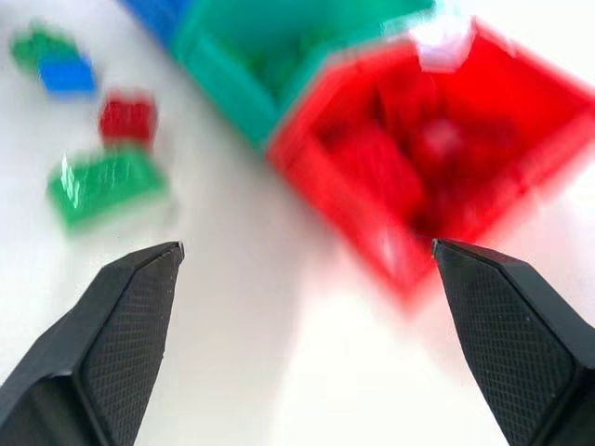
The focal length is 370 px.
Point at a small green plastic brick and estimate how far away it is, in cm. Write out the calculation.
Location: (87, 190)
Edge pixels: (52, 200), (150, 160)
Span in pixels = √((150 - 52)² + (200 - 160)²) = 106 px
True span ≈ 5.7 cm
Depth = focal length × true span / span in pixels = 370 × 5.7 / 106 = 19.9 cm
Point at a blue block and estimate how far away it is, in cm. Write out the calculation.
Location: (65, 78)
Edge pixels: (67, 59), (67, 95)
Span in pixels = 95 - 59 = 36 px
True span ≈ 2.4 cm
Depth = focal length × true span / span in pixels = 370 × 2.4 / 36 = 24.7 cm
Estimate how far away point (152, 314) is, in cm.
8.0
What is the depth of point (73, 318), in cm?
6.3
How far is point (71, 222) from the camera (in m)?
0.202
